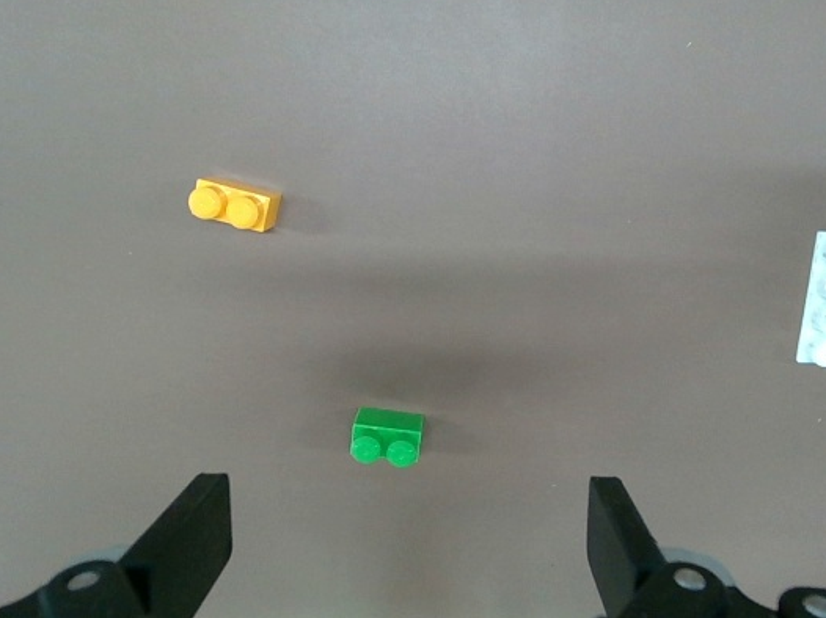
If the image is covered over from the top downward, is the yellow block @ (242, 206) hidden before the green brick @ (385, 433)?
yes
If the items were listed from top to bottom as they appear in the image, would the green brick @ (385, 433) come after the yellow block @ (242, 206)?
yes
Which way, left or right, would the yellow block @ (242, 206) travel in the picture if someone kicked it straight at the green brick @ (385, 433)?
right
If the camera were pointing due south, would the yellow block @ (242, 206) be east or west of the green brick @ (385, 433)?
east
